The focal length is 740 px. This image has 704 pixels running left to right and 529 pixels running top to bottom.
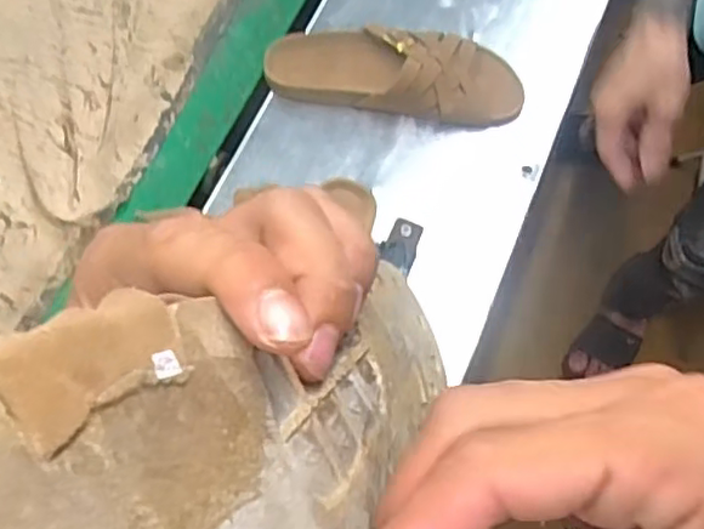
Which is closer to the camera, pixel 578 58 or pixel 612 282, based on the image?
pixel 578 58

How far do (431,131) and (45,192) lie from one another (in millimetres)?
397

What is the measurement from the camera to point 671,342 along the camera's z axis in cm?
153.0

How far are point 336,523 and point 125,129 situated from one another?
66.0 centimetres

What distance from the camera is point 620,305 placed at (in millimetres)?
1439

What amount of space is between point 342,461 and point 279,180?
22.73 inches

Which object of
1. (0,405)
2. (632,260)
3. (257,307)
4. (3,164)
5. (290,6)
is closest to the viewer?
(0,405)

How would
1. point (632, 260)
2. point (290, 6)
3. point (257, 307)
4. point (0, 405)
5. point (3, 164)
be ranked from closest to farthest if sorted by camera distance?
1. point (0, 405)
2. point (257, 307)
3. point (3, 164)
4. point (290, 6)
5. point (632, 260)

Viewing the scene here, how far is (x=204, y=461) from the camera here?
14.1 cm

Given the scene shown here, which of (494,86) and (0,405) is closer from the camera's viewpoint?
(0,405)

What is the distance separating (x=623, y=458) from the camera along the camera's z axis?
6.07 inches

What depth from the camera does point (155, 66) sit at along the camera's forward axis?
2.618 feet

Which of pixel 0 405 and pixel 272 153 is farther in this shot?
pixel 272 153

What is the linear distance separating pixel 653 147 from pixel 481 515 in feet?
1.992

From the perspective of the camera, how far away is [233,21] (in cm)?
82.3

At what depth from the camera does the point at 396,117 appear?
78.0 centimetres

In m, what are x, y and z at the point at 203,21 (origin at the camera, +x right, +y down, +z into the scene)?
(-0.166, -0.272, 0.825)

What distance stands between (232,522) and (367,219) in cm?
58.4

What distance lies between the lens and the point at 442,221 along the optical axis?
742 mm

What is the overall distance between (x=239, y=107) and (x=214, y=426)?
0.672 metres

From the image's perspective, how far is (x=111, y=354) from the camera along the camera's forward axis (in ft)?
0.422

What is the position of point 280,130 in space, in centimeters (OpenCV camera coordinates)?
(-7.4, -14.0, 77.2)

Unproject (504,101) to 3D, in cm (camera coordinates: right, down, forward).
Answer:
(16.1, -17.2, 78.0)
